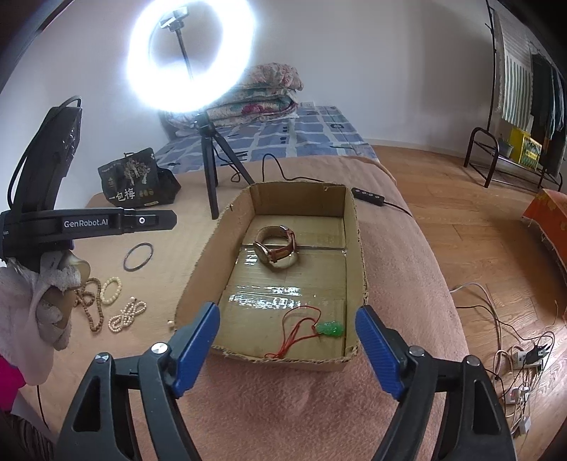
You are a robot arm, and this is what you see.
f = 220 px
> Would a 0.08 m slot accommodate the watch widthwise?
Yes.
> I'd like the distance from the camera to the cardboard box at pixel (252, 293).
About 0.265 m.
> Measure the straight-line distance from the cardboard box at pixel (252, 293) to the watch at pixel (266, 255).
About 0.052 m.
